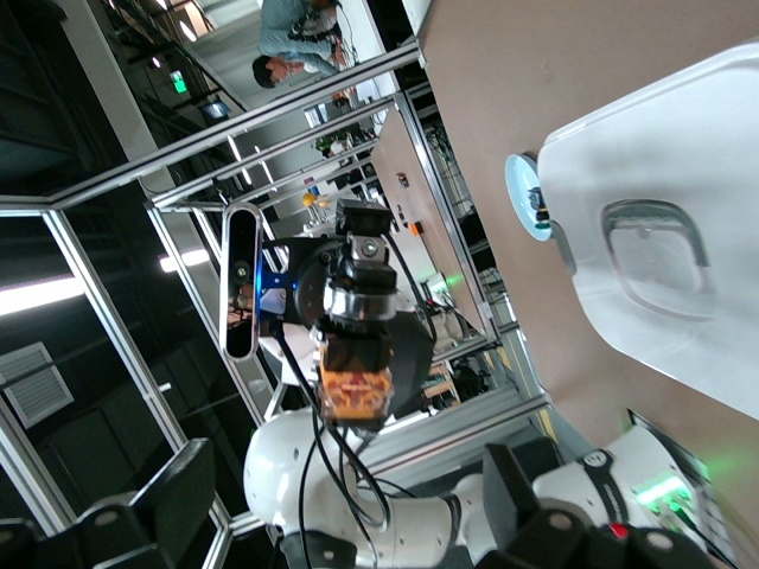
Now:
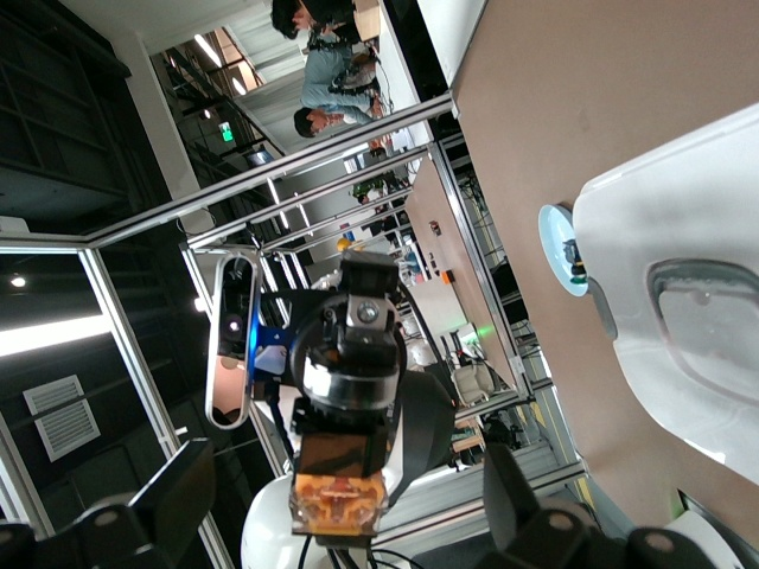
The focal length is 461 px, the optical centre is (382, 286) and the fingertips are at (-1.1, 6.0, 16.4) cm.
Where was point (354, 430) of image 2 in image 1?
[366, 336]
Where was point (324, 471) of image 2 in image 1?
[344, 368]
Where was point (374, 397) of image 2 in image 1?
[380, 311]
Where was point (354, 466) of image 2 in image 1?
[366, 364]
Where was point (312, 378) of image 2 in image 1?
[331, 299]
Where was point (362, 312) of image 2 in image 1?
[364, 248]
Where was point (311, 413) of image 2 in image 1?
[331, 327]
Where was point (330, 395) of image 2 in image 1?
[347, 310]
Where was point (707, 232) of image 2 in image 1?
[647, 177]
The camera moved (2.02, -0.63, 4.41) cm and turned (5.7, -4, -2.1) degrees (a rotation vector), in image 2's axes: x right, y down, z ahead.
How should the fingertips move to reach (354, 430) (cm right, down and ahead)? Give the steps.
Match in image 1: (366, 336)
Lens distortion: small
Corrected for the turn = (366, 336) rotated by (-5.7, 4, 2.1) degrees = (396, 383)
Shift in y = 383 - 430 = -47 px
Pixels from centre = 383 - 286 = 97 px
Depth = (focal length * move down - pixels from centre * move ahead) / shift = (461 * (-0.63) - 97 * 4.41) / (-47) = (-290.43 - 427.77) / (-47) = -718.2 / (-47) = 15.3 cm
Right of the camera = (x - centre x) * depth / focal length = (354 - 382) * 15.3 / 461 = -0.9 cm
Down from the camera = (y - centre y) * depth / focal length = (430 - 286) * 15.3 / 461 = 4.8 cm
Offset = (right, down, depth) - fingertips = (-0.9, 4.8, 15.3) - (-1.1, 6.0, 16.4) = (0.2, -1.2, -1.1) cm
Is that point where the fingertips would close? maybe
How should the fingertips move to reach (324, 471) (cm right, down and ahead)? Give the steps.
Match in image 1: (344, 368)
Lens distortion: small
Corrected for the turn = (344, 368) rotated by (-5.7, 4, 2.1) degrees = (372, 415)
Shift in y = 415 - 471 = -56 px
Pixels from centre = 415 - 286 = 129 px
Depth = (focal length * move down - pixels from centre * move ahead) / shift = (461 * (-0.63) - 129 * 4.41) / (-56) = (-290.43 - 568.89) / (-56) = -859.32 / (-56) = 15.3 cm
Right of the camera = (x - centre x) * depth / focal length = (324 - 382) * 15.3 / 461 = -1.9 cm
Down from the camera = (y - centre y) * depth / focal length = (471 - 286) * 15.3 / 461 = 6.1 cm
Offset = (right, down, depth) - fingertips = (-1.9, 6.1, 15.3) - (-1.1, 6.0, 16.4) = (-0.8, 0.1, -1.1) cm
Is that point where the fingertips would close? yes
